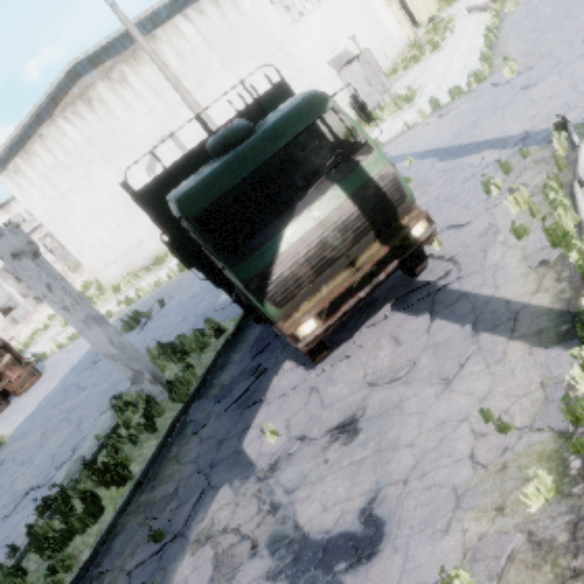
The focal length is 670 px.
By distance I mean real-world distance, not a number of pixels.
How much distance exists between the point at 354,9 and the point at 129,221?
645 inches

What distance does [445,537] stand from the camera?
6279 mm

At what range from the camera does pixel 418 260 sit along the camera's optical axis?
1154 cm

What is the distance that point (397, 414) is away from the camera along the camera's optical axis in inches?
342

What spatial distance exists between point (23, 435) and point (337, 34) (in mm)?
22519

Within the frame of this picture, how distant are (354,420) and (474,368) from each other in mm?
1928

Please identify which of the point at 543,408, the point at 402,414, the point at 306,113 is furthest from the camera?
the point at 306,113

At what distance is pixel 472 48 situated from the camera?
27417 millimetres

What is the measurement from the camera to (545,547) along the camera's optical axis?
17.5 feet

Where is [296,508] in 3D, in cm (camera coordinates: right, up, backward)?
(11, -279, -861)

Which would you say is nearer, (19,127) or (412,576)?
(412,576)

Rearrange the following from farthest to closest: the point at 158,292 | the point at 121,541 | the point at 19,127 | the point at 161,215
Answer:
1. the point at 19,127
2. the point at 158,292
3. the point at 161,215
4. the point at 121,541

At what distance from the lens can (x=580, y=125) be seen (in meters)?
12.5

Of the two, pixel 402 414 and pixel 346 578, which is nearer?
pixel 346 578

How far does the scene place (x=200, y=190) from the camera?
10000mm

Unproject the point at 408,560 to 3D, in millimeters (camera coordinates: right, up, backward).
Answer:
(1178, -2669, -6403)

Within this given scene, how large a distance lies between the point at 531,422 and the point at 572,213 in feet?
13.3

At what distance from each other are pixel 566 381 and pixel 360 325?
5421 mm

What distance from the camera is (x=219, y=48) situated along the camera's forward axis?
28.9 metres

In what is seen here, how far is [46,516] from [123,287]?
69.1 ft

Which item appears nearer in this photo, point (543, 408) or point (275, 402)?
point (543, 408)

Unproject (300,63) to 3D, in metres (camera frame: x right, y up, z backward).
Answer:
(0.60, 9.39, -28.30)

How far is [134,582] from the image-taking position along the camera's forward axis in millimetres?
10029
